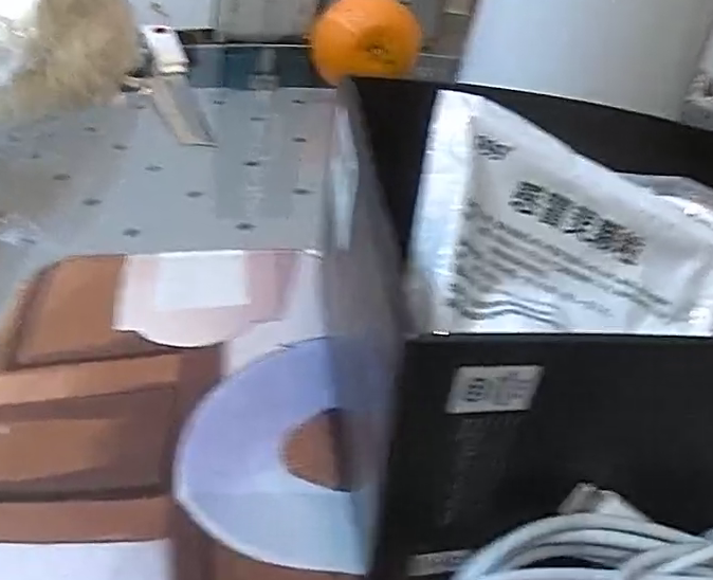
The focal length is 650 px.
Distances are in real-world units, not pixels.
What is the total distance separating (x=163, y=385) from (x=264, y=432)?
0.115 feet

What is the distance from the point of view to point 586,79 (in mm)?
335

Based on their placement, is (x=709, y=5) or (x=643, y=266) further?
(x=709, y=5)

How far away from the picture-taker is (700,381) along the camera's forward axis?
10.0 centimetres

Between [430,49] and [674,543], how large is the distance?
198.7cm

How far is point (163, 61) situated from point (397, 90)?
0.278 meters

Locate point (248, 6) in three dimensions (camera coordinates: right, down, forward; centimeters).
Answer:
(-34.5, -80.6, 171.9)

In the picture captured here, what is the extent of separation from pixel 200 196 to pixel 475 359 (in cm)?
20.6

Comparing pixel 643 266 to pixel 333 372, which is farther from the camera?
pixel 333 372

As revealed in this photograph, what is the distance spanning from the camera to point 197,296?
0.214 metres

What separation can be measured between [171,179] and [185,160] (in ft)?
0.064

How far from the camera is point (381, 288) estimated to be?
10.5 cm

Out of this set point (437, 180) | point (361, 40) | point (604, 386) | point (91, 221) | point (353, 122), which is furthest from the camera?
point (361, 40)

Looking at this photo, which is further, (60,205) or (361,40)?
(361,40)

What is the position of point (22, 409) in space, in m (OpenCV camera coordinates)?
(-0.099, 0.028, 0.169)

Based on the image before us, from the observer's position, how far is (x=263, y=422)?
0.564 feet

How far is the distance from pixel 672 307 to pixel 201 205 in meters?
0.189

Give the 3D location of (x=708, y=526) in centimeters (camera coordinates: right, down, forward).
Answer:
(8.7, 5.8, 13.7)

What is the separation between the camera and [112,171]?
0.288 metres

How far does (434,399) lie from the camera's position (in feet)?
0.311

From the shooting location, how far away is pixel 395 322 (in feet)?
0.312

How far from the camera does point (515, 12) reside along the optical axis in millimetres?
342

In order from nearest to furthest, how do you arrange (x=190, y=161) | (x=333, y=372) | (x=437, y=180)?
(x=437, y=180) → (x=333, y=372) → (x=190, y=161)
